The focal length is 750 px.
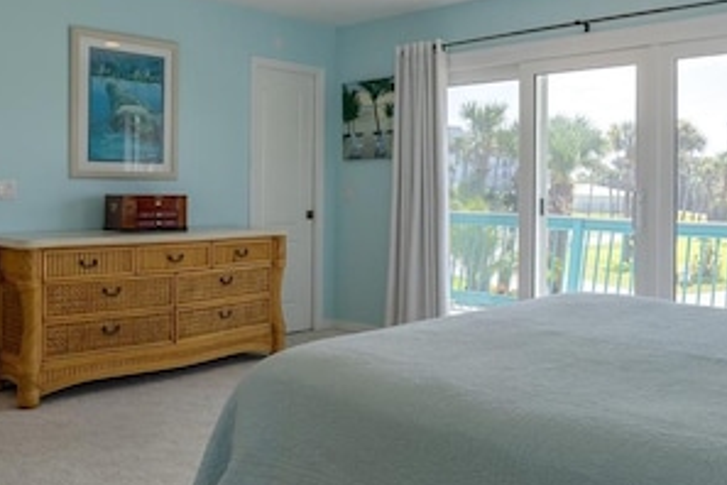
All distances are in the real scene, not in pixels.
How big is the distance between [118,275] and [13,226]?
761mm

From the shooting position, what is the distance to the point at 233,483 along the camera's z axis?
1.59m

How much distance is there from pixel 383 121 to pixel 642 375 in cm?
431

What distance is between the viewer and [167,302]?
434cm

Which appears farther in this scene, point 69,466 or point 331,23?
point 331,23

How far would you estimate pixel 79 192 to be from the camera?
459cm

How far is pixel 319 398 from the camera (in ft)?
5.09

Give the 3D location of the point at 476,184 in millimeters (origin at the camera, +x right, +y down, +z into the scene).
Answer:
(788, -407, 5369)

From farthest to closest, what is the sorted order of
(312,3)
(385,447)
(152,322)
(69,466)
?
1. (312,3)
2. (152,322)
3. (69,466)
4. (385,447)

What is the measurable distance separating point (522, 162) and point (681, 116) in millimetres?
1034

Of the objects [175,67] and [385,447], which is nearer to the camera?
[385,447]

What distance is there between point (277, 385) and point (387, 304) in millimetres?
3877

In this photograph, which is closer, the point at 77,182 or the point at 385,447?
the point at 385,447

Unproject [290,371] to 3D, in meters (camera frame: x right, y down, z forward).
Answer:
(-0.16, 0.28, 1.65)

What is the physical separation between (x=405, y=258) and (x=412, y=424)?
13.3 ft

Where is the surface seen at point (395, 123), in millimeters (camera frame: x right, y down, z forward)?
(225, -870, 5541)

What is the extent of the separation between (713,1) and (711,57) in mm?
303

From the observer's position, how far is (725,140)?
426cm

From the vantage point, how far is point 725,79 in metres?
4.26

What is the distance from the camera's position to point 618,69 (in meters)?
4.62

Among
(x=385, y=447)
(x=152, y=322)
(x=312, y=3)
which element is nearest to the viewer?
(x=385, y=447)

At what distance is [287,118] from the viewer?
580 centimetres

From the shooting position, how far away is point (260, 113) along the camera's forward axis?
18.3 feet
